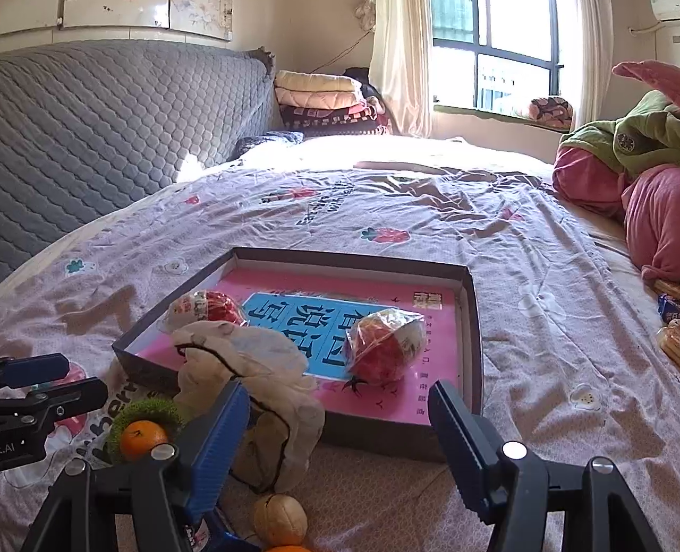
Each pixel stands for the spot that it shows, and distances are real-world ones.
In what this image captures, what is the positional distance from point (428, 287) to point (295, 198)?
402 millimetres

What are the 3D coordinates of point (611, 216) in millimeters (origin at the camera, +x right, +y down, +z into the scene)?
(715, -176, 632)

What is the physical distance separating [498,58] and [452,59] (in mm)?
504

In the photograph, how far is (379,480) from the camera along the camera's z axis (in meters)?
0.170

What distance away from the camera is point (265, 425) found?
0.156m

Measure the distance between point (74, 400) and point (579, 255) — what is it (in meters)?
0.595

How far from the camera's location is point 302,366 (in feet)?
0.563

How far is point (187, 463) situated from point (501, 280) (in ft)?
1.310

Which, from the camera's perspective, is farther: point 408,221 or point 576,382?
point 408,221

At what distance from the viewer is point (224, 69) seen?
1.232m

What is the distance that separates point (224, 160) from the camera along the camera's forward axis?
125.9 centimetres

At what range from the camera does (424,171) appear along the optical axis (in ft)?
2.785

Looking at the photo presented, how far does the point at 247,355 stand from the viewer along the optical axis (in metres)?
0.159

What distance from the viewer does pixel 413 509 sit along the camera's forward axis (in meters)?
0.150

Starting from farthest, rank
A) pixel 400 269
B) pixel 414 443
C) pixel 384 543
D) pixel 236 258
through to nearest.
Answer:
pixel 236 258 > pixel 400 269 > pixel 414 443 > pixel 384 543

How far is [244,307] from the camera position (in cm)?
34.7

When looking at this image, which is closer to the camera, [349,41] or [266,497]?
[266,497]

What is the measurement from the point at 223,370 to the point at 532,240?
1.693ft

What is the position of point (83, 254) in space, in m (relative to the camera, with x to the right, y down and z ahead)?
(-0.487, -0.052, 0.479)

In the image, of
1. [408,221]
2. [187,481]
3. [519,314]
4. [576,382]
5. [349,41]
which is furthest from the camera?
[349,41]

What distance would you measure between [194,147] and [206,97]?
0.257 meters

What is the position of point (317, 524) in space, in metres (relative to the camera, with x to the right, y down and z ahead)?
(-0.013, 0.141, 0.147)

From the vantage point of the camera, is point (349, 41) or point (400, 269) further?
point (349, 41)
